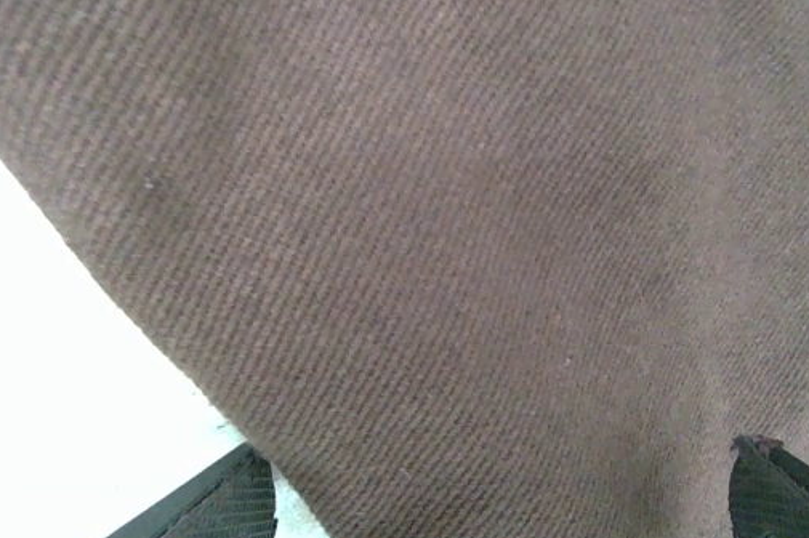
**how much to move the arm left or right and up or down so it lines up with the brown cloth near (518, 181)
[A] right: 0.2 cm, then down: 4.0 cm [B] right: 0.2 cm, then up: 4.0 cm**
[B]

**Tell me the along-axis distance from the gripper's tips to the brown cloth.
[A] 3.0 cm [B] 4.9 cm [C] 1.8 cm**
[C]

